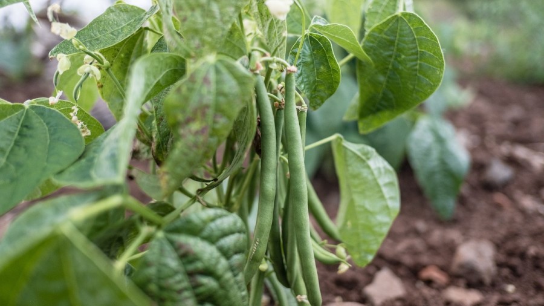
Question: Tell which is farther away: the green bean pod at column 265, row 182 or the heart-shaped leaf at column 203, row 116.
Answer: green bean pod

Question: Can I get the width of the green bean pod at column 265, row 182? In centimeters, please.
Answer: 0.8

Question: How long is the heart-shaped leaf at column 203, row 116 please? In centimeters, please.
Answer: 8.0

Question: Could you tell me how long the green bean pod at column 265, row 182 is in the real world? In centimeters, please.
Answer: 12.8

